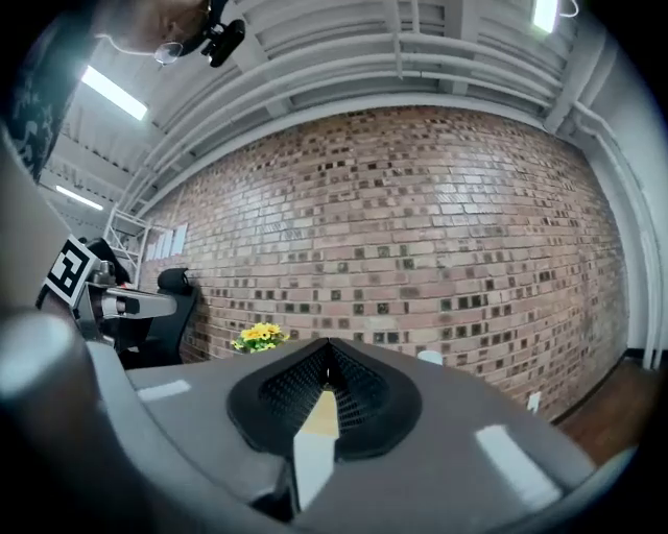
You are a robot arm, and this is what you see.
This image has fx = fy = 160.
- Point (x=348, y=118) farther than point (x=468, y=187) by, in centimeters?
- About 29.1 centimetres
- Range to point (x=360, y=154), in centimeters?
- About 77.6 centimetres
- Tell me the distance between point (x=360, y=154) and point (x=215, y=192). Give it in centimeters.
- About 112.8 centimetres
- Depth comparison between point (x=409, y=232) and point (x=346, y=124): which is farther?
- Point (x=346, y=124)
- Of point (x=215, y=192) and point (x=218, y=284), which lies nearer to the camera?
- Point (x=218, y=284)
- Straight-line distance, point (x=468, y=187) to point (x=348, y=118), in centimeters?
- About 89.5 centimetres
